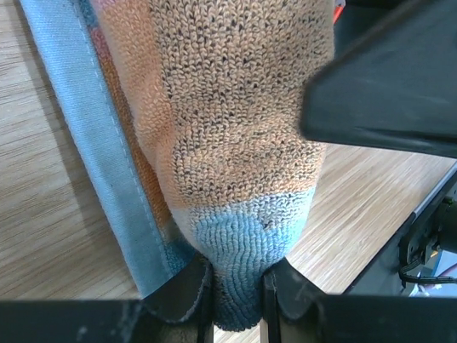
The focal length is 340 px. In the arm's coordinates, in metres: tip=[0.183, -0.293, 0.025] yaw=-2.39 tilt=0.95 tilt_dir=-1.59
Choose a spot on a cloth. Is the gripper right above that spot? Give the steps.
Cloth: at (207, 75)
Where the gripper would land: (213, 233)
Offset right in the picture ≈ -0.037 m
Offset up in the picture ≈ 0.066 m
Picture right, in the arm's axes = (cos(yaw), sin(yaw)) = (cos(-2.39), sin(-2.39)) = (-0.731, -0.683)
Picture up, in the arm's axes = (-sin(yaw), cos(yaw)) = (0.683, -0.731)
Move = offset right · picture right + offset up · picture up = -0.037 · (-0.731, -0.683) + 0.066 · (0.683, -0.731) = (0.072, -0.023) m
New position = tip + move = (0.183, -0.293) + (0.072, -0.023) = (0.255, -0.316) m
Distance to move = √(0.072² + (-0.023)²) = 0.076 m
Lined up (within 0.02 m)? 0.076 ≥ 0.02, so no
